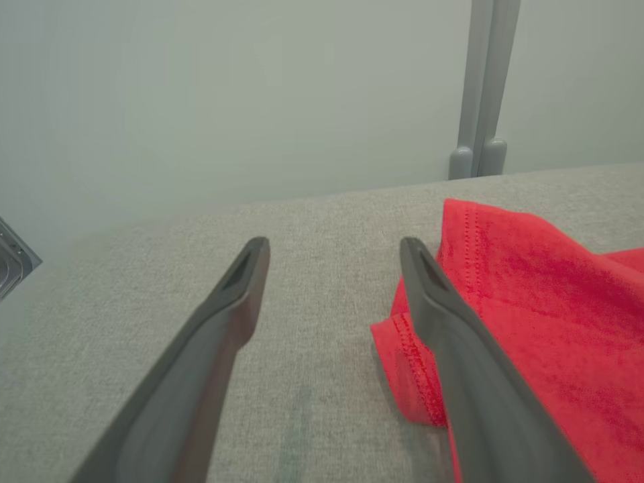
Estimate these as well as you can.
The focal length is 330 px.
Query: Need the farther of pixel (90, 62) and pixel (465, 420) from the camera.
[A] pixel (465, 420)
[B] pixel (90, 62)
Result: [B]
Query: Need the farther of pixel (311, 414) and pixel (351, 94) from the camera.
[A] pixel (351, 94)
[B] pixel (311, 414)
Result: [A]
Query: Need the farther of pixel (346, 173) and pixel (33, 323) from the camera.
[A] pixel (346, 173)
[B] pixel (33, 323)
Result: [A]
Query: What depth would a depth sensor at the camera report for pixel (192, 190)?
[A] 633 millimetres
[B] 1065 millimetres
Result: [A]
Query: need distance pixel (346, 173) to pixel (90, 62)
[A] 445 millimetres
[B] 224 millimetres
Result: [A]
